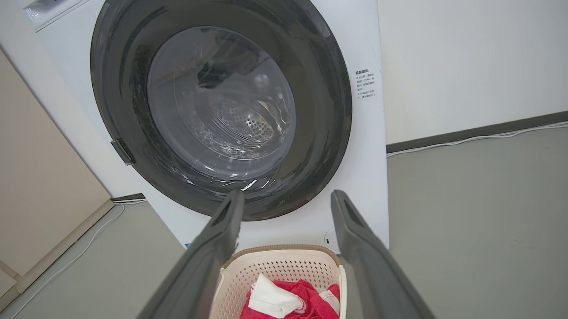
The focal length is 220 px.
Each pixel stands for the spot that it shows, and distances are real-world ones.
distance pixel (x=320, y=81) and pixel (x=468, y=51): Somewhere around 722 millimeters.
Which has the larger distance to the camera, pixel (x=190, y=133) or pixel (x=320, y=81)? Pixel (x=190, y=133) is further away.
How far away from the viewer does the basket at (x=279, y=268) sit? Around 539 millimeters.
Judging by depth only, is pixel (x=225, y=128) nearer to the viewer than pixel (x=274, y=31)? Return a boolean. false
